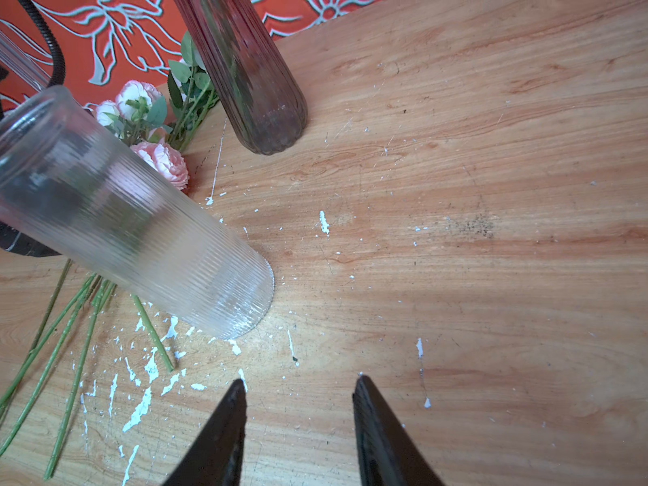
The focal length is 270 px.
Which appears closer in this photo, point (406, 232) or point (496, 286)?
point (496, 286)

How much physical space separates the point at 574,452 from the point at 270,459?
0.614 feet

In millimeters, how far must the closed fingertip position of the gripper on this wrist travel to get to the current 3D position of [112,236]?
127

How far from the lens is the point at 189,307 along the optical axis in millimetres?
199

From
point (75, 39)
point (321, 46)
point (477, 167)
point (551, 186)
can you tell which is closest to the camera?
point (551, 186)

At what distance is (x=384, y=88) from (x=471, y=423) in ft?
1.128

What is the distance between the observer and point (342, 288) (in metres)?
0.249

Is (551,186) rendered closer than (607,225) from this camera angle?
No

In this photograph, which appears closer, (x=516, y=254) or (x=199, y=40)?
(x=516, y=254)

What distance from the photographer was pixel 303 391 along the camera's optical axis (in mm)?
219

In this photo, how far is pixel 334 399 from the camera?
8.28 inches

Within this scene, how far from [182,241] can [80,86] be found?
82.5cm

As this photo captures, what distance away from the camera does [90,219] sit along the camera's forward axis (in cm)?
13.0

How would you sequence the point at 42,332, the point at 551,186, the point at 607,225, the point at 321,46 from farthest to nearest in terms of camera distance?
the point at 321,46 > the point at 42,332 > the point at 551,186 > the point at 607,225

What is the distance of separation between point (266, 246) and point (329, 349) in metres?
0.125

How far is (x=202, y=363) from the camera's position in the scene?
255 millimetres

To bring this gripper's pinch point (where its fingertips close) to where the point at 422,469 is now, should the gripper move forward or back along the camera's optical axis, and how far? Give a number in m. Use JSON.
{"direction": "back", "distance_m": 0.033}

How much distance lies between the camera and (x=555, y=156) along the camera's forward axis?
24.9cm

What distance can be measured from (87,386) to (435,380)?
13.74 inches

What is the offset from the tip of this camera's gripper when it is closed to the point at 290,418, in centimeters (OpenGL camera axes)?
(-1.8, -7.9, -11.7)

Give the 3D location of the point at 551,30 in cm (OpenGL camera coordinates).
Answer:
(25.0, 22.1, -31.8)

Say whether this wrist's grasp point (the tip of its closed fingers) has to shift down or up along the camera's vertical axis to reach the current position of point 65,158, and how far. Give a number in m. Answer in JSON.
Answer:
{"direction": "up", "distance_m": 0.084}

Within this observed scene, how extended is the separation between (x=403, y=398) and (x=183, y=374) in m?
0.199

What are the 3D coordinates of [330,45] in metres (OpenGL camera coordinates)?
(0.009, 0.311, -0.450)

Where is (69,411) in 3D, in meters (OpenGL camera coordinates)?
(-0.270, -0.167, -0.271)

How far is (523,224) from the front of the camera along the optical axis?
0.231 meters

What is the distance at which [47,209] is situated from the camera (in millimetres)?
116
